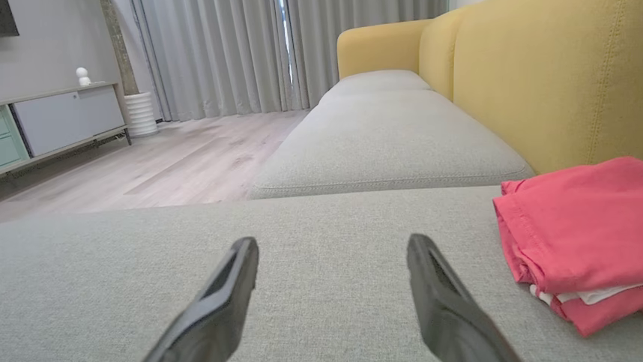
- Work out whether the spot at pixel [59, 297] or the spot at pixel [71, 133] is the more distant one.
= spot at pixel [71, 133]
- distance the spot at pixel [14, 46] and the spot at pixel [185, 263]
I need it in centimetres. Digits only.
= 299.7
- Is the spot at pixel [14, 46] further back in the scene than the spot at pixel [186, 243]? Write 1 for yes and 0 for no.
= 1
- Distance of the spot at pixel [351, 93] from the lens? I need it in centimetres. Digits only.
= 170.0
